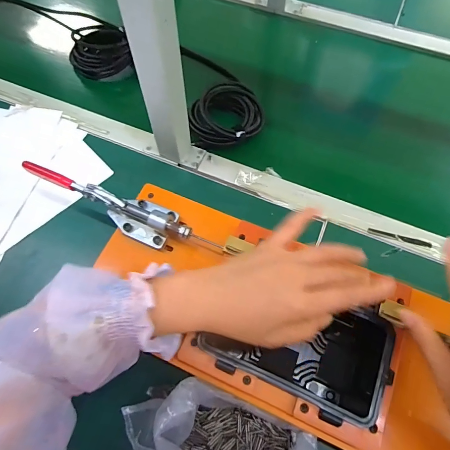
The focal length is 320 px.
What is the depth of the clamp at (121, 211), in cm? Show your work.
Opposite edges: (22, 167), (189, 237)
True size across the line of sight ≈ 21.7 cm
Apparent size = √((189 - 22)² + (237 - 167)²) = 181 px
Distance from the camera = focal length · true size / apparent size = 320 · 21.7 / 181 = 38.4 cm
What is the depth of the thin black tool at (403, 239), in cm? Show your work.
Opposite edges: (367, 230), (432, 246)
True size across the line of sight ≈ 9.7 cm
Apparent size = √((432 - 367)² + (246 - 230)²) = 67 px
Distance from the camera = focal length · true size / apparent size = 320 · 9.7 / 67 = 46.3 cm
